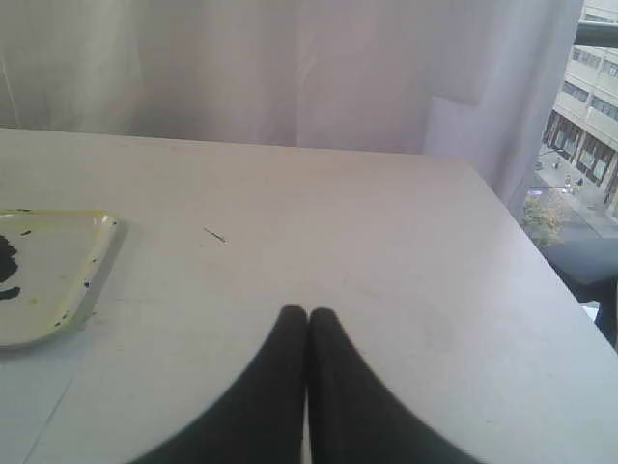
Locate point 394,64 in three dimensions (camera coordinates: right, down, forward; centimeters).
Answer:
(13.4, -22.8, 73.9)

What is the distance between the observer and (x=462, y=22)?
2.322 feet

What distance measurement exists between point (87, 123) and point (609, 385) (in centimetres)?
79.1

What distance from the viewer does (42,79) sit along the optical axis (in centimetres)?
76.5

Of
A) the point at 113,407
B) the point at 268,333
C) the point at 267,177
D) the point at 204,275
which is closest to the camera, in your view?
the point at 268,333

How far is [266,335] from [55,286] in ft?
1.322

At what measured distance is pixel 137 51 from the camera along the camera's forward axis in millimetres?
738

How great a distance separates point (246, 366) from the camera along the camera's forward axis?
0.259 feet

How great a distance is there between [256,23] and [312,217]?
332mm

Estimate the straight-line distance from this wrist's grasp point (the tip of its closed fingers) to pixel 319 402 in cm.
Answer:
4.4

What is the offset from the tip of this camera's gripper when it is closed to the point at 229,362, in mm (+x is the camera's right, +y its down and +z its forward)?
(-59, 82, 241)

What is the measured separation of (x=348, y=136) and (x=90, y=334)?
20.99 inches

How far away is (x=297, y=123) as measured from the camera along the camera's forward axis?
2.592ft

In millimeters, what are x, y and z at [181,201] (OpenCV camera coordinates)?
(-155, -12, 582)

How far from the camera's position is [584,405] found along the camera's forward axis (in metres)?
0.343

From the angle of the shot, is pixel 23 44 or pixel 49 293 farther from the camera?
pixel 23 44

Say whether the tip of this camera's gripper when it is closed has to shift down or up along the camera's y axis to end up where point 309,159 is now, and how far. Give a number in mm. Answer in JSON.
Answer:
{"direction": "up", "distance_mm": 110}

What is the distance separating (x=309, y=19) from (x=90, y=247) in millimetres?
449

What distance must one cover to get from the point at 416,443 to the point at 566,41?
79.7 cm

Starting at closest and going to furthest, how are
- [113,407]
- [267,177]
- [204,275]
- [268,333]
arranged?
1. [268,333]
2. [113,407]
3. [204,275]
4. [267,177]

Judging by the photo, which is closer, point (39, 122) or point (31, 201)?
point (31, 201)

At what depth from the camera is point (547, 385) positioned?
0.358 meters

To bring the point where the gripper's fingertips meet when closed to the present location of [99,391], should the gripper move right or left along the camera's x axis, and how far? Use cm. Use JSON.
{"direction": "left", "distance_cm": 14.3}

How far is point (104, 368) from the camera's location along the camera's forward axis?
0.350 metres

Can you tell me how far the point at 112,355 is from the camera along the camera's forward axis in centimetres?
36.2

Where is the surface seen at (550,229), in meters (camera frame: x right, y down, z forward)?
(1.107, 0.083, 2.186)

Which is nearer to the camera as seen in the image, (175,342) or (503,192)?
(175,342)
